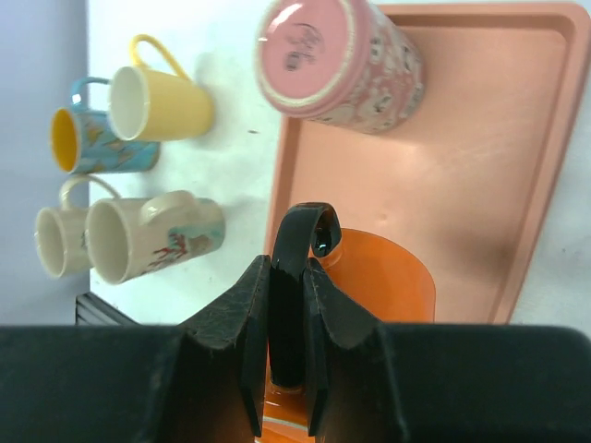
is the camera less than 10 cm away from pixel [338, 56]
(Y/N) N.
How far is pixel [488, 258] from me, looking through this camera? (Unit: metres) 0.285 m.
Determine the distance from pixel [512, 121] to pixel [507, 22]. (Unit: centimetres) 6.8 cm.
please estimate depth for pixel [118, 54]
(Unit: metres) 0.568 m.
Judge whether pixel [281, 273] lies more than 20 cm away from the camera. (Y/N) N.
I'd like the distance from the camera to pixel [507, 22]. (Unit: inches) 9.9 in.
